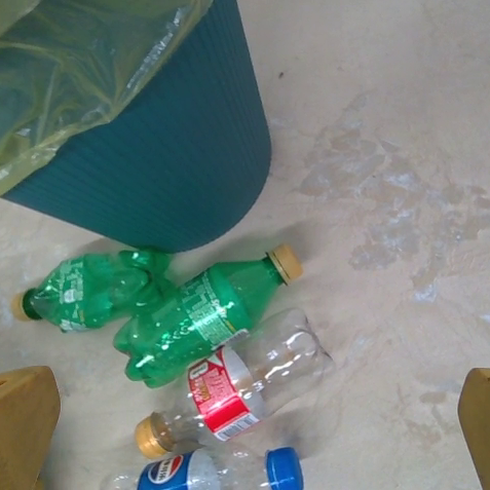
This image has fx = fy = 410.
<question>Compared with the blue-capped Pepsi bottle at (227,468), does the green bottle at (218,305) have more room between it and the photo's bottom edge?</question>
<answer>yes</answer>
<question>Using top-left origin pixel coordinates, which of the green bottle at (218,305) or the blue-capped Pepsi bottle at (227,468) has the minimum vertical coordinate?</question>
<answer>the green bottle</answer>
